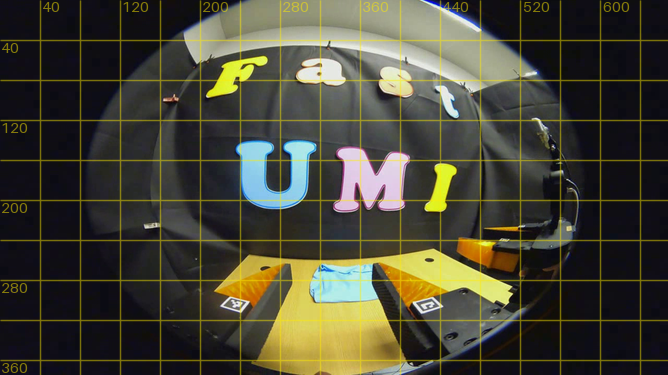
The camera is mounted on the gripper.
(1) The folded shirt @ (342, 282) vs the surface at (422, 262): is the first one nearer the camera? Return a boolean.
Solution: true
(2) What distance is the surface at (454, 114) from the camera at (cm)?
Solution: Approximately 69 cm.
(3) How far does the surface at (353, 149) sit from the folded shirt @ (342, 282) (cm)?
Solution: 64 cm
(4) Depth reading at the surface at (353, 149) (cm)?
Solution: It's about 67 cm away.
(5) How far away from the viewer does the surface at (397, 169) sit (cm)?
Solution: 71 cm.
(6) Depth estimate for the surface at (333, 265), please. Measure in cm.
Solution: 71 cm.
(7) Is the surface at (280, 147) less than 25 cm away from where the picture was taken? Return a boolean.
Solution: false
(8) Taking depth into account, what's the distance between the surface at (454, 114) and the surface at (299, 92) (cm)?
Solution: ~87 cm
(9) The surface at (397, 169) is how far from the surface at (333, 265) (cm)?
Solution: It's about 59 cm.
